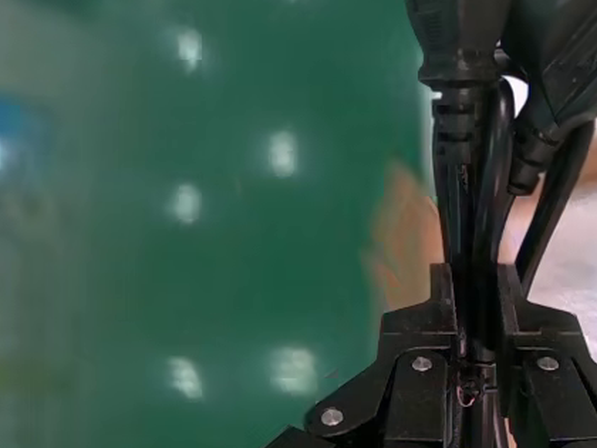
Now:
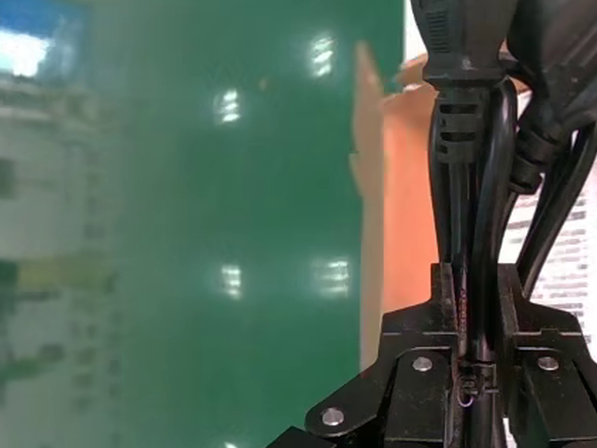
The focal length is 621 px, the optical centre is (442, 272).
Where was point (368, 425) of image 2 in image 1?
on the gripper
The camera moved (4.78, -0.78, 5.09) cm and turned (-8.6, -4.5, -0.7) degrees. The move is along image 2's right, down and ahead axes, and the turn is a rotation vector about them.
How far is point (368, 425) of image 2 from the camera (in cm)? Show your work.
Same point in image 1: it moves with the camera, so can't triangulate
Estimated depth ≈ 10.7 cm
